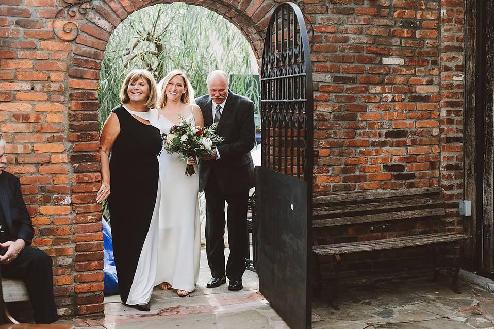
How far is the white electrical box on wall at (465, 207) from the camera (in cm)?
548.4
